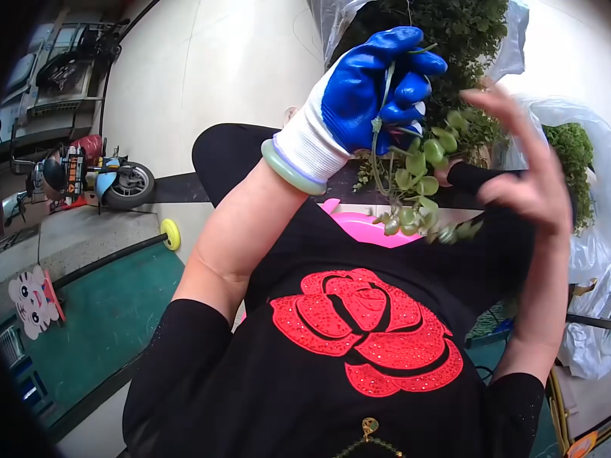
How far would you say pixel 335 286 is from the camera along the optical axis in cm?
26.4

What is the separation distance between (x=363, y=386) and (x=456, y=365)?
9.3 centimetres

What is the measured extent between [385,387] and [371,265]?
0.210 m

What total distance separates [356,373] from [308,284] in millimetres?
138

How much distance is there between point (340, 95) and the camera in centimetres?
15.0

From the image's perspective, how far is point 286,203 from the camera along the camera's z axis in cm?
22.6

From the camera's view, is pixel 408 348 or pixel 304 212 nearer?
pixel 408 348

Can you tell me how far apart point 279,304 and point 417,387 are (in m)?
0.151

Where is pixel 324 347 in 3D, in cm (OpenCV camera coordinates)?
(1.3, 9.5, 17.1)

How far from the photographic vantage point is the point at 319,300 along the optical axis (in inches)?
8.72

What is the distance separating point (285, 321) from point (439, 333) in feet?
0.504

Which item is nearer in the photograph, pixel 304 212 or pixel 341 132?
pixel 341 132

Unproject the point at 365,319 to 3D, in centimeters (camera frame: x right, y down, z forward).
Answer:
(5.4, 8.6, 20.4)

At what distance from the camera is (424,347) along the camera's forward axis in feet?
0.581

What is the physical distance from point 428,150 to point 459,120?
58mm

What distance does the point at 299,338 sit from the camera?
177mm

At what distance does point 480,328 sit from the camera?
579 mm

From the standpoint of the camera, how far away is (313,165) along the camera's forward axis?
0.194 m

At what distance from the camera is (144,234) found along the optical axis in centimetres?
123.3

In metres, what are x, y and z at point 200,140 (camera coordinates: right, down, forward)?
(-0.203, -0.163, 0.388)
